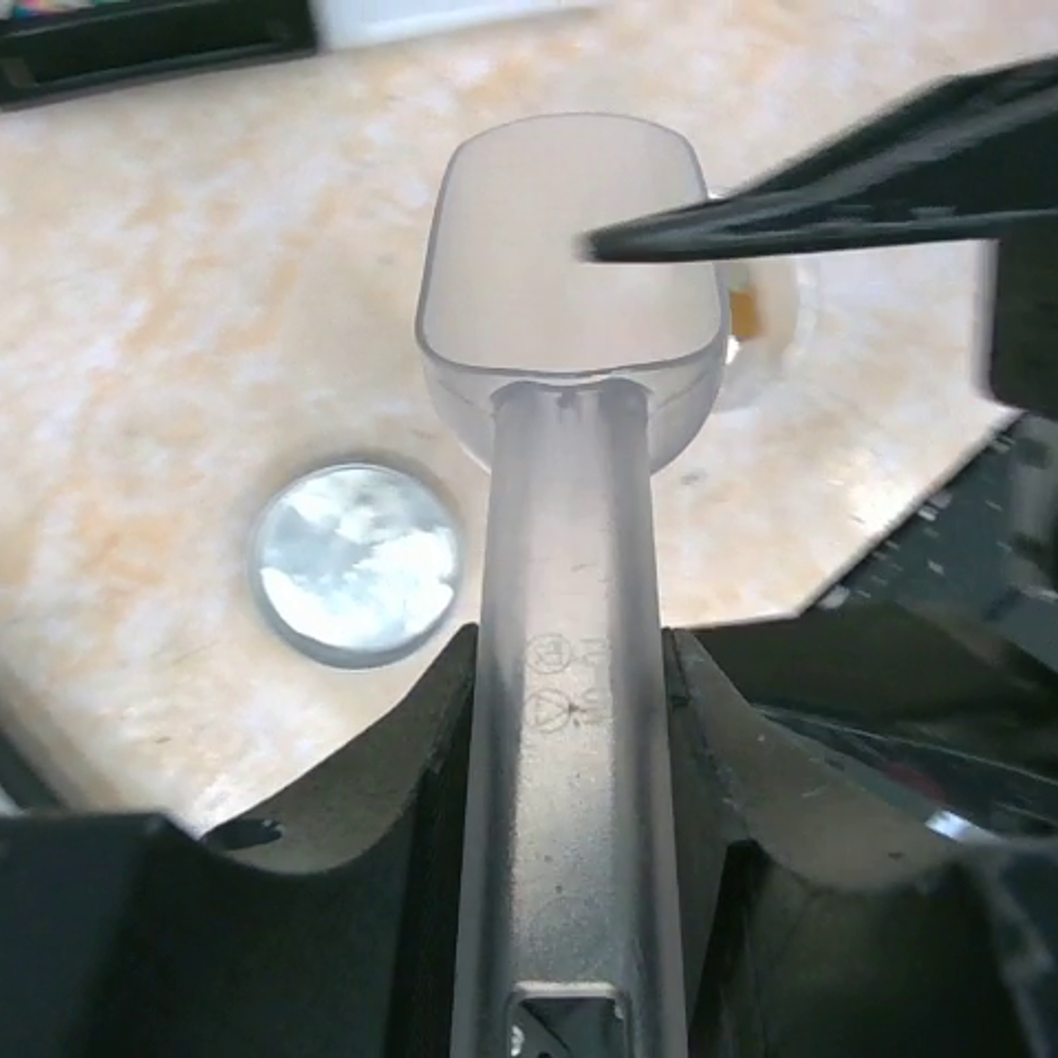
Q1. what's the real distance the round silver lid at x=358, y=552 to the translucent plastic scoop at x=571, y=347
Report lengths in metres. Number only.
A1. 0.260

Q2. Is the round silver lid more than 0.05 m wide, edge to edge?
A2. yes

Q3. Given the round silver lid and the translucent plastic scoop at x=571, y=347, return the one closer to the camera.
A3. translucent plastic scoop

